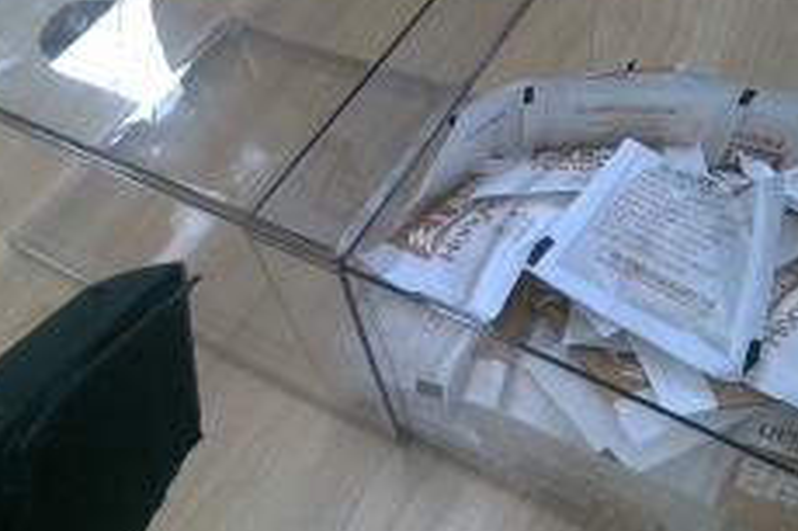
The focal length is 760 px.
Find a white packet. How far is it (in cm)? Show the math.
Location: (660, 251)
Edge pixels: (631, 330), (709, 175)
Size in pixels = √((709 - 631)² + (330 - 175)²) = 174 px
Real size ≈ 4.6 cm
Distance from the camera = focal length × real size / size in pixels = 760 × 4.6 / 174 = 20.1 cm
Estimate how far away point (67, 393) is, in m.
0.07
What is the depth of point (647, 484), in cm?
18.1
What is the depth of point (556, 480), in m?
0.21
